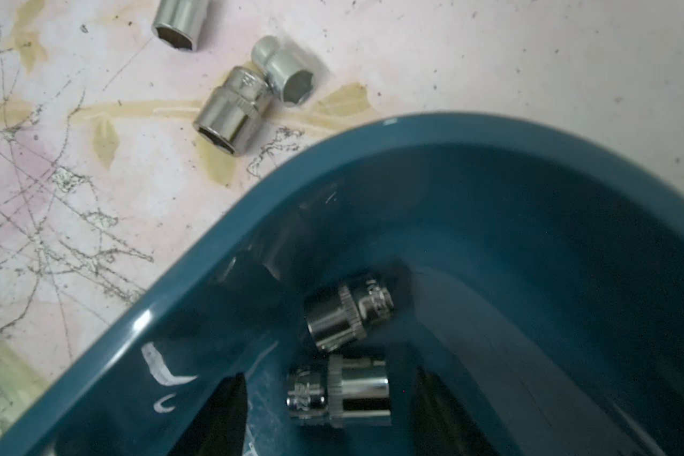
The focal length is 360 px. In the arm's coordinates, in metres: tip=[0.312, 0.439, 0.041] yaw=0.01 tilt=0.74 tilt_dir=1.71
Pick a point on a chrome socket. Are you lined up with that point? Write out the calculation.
Chrome socket: pixel (339, 392)
Going straight down, the gripper lands at: (329, 390)
Gap right in the image ≈ 0.003 m
Gap up in the image ≈ -0.001 m
Image right, in the arm's axes = (cos(yaw), sin(yaw)) = (cos(0.01), sin(0.01)) = (1.000, 0.010)
Image up, in the arm's axes = (-sin(yaw), cos(yaw)) = (-0.010, 1.000)
Move = gap right × image right + gap up × image up = 0.003 × (1.000, 0.010) + (-0.001) × (-0.010, 1.000) = (0.003, -0.001) m
Target = tip + move = (0.312, 0.439) + (0.003, -0.001) = (0.315, 0.438) m
Length of the move = √(0.003² + (-0.001)²) = 0.003 m
Lined up (within 0.02 m)? 0.003 < 0.02, so yes
